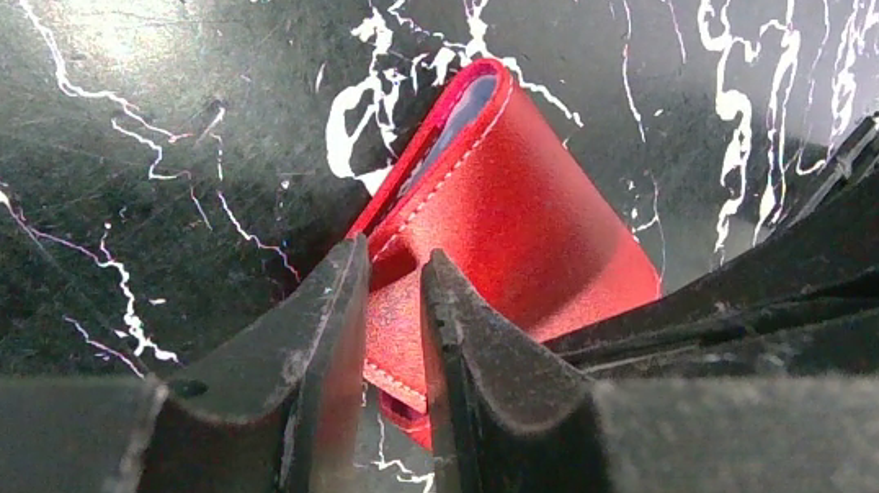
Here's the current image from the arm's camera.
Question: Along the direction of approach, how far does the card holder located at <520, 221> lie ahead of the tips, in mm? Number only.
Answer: 16

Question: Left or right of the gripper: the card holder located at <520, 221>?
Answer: right

